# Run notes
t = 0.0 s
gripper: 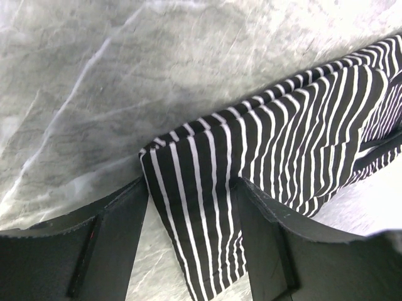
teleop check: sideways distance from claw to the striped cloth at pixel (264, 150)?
right 4.9cm
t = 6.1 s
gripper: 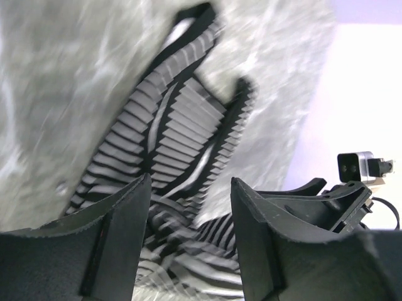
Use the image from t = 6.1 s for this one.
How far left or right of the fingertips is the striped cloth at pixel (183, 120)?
left 1.4cm
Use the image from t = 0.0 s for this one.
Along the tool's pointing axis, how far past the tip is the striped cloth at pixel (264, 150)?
roughly 2.7cm
